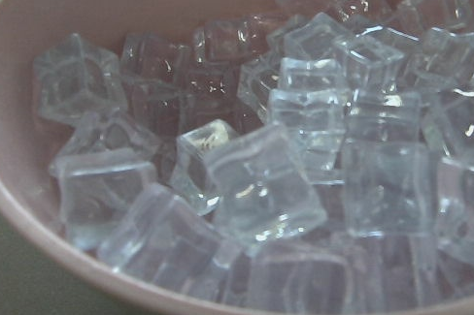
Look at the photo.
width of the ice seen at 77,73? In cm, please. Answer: Around 2.8 centimeters across.
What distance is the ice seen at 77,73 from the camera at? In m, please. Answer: Approximately 0.153 meters.
